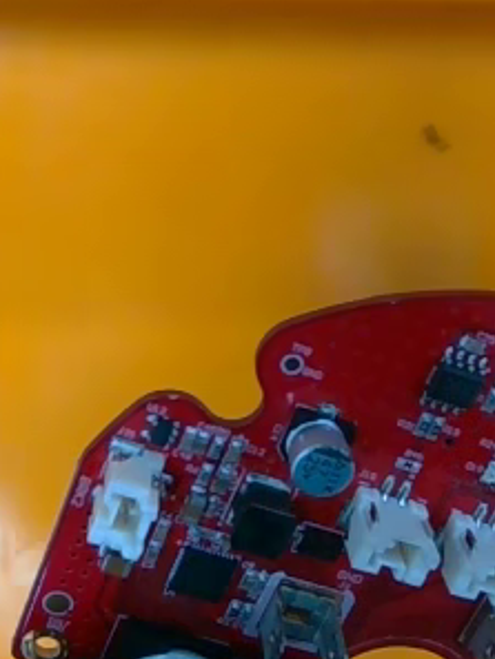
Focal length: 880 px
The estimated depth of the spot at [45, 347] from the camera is 21.4 cm.
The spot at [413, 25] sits 19.6 cm from the camera.
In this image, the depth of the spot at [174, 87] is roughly 19.3 cm.
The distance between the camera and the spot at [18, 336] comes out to 21.2 cm.
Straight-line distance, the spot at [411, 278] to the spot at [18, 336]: 9.9 cm.
